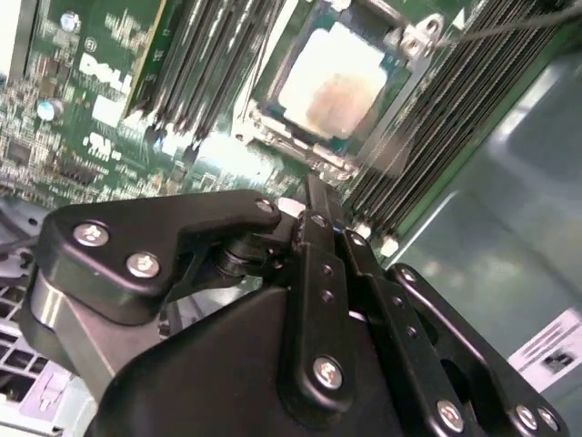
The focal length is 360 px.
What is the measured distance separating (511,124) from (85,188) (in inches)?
9.59

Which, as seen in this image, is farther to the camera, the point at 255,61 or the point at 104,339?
the point at 255,61

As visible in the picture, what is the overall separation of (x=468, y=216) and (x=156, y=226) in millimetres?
167

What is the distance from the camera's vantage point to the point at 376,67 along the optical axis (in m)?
0.175

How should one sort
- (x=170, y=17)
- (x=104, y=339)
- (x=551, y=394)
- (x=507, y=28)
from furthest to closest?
(x=507, y=28) → (x=170, y=17) → (x=551, y=394) → (x=104, y=339)

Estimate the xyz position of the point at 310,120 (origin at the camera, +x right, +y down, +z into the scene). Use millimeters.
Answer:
(11, -50, 187)

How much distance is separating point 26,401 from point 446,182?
0.263 m

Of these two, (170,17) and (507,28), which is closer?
(170,17)

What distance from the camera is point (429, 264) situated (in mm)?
202

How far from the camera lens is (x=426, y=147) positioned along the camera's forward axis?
201 mm

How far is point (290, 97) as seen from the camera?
0.592 ft

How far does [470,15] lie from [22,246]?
27.0 cm

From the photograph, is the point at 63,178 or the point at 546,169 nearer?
the point at 546,169

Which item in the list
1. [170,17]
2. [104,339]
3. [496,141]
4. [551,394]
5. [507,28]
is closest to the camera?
[104,339]

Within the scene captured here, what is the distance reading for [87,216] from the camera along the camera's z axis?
7.3cm

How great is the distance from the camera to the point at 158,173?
206mm

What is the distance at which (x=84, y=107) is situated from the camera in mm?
187

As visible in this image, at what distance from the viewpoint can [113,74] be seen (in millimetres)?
179

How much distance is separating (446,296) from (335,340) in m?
0.132

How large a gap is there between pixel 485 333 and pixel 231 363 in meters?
0.131

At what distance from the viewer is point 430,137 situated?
0.199 m

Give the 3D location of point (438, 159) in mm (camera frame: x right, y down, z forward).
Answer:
(85, -32, 205)

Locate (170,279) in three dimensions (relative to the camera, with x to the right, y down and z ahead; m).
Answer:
(-0.024, 0.013, 0.071)
